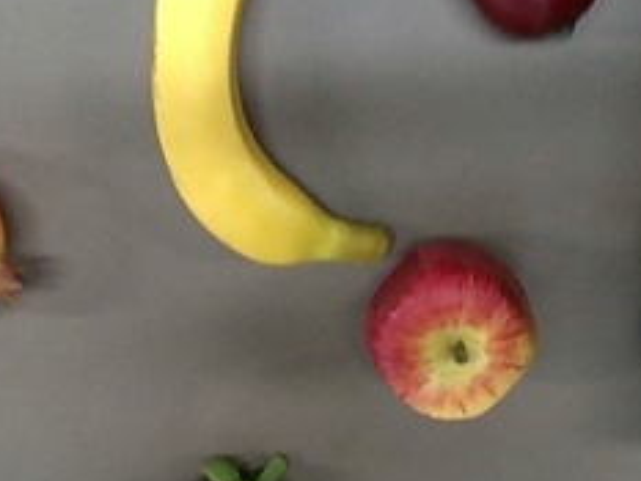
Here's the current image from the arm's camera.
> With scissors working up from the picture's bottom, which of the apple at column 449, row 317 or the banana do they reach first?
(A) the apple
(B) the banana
(A)
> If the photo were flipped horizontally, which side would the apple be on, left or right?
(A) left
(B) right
(A)
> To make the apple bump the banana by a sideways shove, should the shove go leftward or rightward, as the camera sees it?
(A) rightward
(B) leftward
(B)
